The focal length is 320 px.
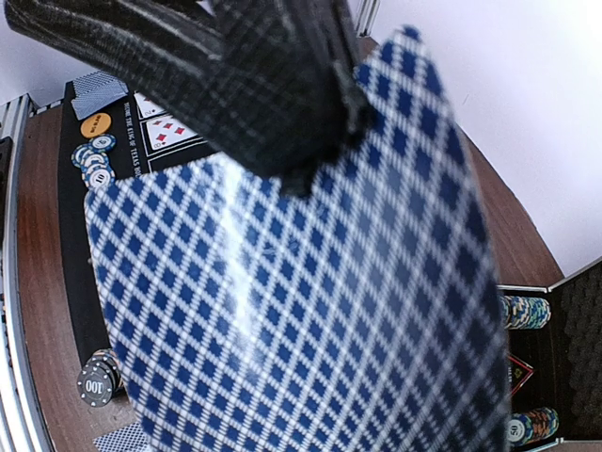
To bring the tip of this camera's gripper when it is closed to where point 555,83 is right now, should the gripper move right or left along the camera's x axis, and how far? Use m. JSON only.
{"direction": "right", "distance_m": 0.355}

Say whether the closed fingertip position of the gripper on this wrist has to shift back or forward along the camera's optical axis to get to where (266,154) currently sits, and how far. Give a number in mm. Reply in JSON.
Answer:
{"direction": "back", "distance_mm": 54}

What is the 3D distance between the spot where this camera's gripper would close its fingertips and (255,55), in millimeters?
95

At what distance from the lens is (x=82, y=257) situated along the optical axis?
291mm

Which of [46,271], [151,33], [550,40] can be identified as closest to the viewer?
[151,33]

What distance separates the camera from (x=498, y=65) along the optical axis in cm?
40.1

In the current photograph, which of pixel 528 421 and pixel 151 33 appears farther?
pixel 528 421

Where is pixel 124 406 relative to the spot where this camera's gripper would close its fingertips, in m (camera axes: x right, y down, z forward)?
(-0.174, 0.119, 0.144)

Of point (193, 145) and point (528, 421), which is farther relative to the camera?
point (193, 145)

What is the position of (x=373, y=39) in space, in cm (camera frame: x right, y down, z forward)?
(15.0, -40.5, 61.0)

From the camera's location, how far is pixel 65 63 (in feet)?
1.240

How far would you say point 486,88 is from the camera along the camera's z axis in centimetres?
43.7

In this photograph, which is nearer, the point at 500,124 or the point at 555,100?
the point at 555,100

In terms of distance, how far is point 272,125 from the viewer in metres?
0.035

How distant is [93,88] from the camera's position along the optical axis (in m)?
0.398

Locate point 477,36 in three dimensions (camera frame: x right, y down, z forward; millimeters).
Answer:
(283, -309, 411)

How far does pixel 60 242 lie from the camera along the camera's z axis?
29.5cm

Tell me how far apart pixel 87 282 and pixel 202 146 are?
0.219m

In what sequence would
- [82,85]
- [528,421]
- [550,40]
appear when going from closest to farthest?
1. [528,421]
2. [550,40]
3. [82,85]

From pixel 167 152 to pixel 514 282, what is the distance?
0.492 metres

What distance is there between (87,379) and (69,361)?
5.7 cm

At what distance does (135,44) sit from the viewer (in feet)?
0.119

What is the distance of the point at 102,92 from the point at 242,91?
0.513m

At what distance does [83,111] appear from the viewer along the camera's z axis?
378 mm

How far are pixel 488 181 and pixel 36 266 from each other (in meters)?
0.642

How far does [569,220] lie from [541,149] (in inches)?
4.62

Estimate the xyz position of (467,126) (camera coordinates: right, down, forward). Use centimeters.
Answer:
(28.8, -17.2, 49.8)
